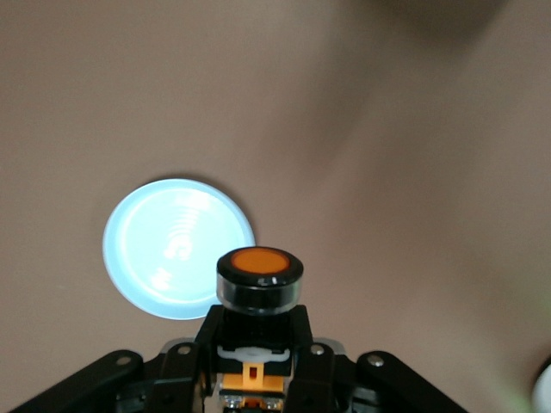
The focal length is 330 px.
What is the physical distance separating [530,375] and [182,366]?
61.6 cm

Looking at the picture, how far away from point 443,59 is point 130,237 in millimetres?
442

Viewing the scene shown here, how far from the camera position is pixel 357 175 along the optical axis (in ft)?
1.394

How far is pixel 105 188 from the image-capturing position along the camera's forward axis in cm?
41.1

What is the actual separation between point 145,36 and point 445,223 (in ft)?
1.436

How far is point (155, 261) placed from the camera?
42.6cm

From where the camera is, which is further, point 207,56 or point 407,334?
point 407,334

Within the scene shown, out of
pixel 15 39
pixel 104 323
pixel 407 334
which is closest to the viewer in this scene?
pixel 15 39

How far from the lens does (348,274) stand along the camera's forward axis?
0.454 m

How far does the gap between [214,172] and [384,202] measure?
22.1 centimetres

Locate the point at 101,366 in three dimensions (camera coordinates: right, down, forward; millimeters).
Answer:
(-57, 51, 107)

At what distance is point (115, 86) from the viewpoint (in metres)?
0.385

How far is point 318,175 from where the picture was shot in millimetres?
422

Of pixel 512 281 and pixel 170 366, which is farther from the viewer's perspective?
pixel 512 281

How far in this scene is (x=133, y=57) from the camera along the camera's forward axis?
0.379 meters

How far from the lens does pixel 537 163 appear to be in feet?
1.427

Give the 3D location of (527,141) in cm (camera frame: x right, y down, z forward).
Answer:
(32.2, -8.9, 42.8)

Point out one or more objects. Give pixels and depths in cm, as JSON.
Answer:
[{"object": "switch", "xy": [259, 280], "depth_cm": 12.7}, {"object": "blue plate", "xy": [178, 248], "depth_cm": 42.5}]
